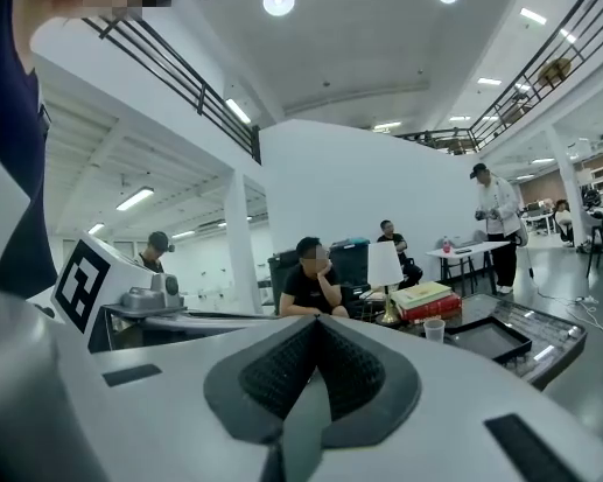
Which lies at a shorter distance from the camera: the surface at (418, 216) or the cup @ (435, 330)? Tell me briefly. The cup @ (435, 330) sits closer.
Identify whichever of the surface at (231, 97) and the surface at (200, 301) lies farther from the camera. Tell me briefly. The surface at (200, 301), by depth.
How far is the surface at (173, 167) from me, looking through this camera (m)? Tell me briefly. 2.28 m or so.
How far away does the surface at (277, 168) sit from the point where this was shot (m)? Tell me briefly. Looks like 3.12 m.
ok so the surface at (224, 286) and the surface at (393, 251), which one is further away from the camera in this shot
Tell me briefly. The surface at (224, 286) is the farther one.
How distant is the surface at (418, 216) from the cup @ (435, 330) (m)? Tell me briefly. 2.63 m
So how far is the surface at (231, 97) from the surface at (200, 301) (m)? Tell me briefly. The distance is about 6.51 m.
